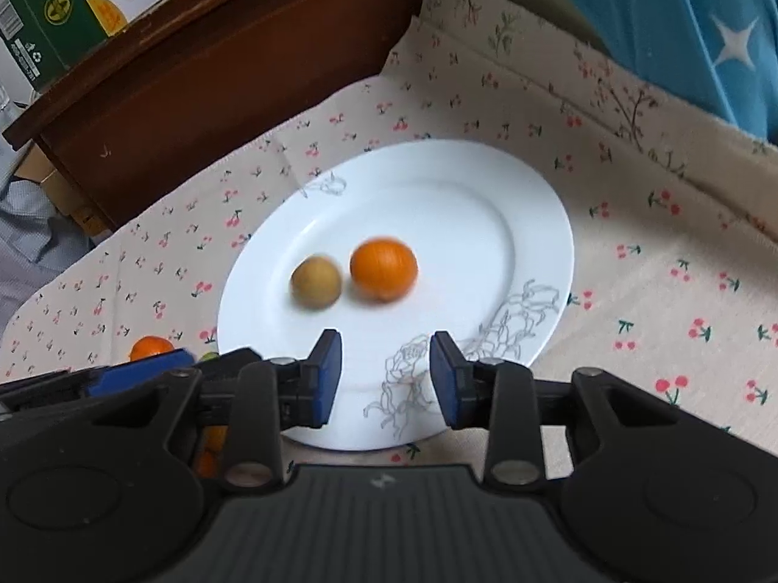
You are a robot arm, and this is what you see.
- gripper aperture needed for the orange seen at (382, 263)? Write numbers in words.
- thirty-three millimetres
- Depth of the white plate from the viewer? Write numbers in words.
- two hundred fifty millimetres
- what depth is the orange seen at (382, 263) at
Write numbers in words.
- two hundred twenty-nine millimetres
